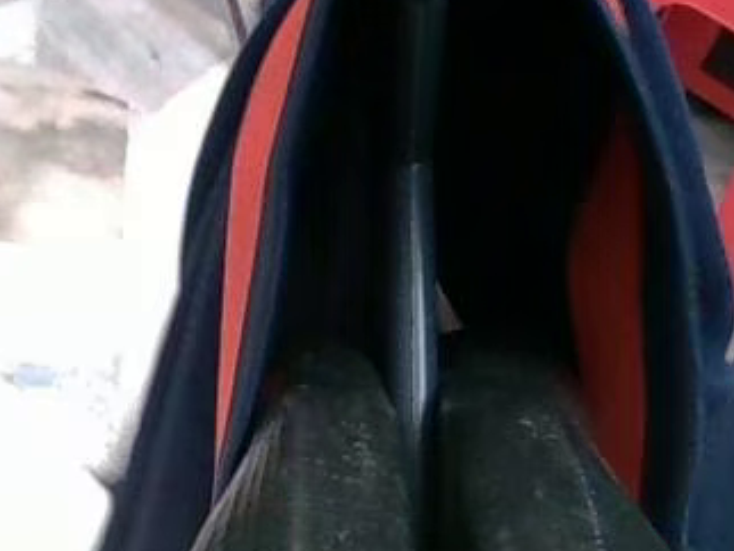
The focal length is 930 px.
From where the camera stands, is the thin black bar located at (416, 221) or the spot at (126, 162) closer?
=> thin black bar located at (416, 221)
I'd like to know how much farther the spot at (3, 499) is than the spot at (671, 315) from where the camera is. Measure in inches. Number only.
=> 31.6
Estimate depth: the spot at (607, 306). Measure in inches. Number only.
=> 3.8
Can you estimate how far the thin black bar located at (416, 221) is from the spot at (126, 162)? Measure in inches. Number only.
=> 45.9
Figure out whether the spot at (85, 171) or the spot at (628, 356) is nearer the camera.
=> spot at (628, 356)
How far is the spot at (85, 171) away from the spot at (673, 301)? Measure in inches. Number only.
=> 46.0
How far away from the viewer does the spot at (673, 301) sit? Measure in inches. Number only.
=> 3.6
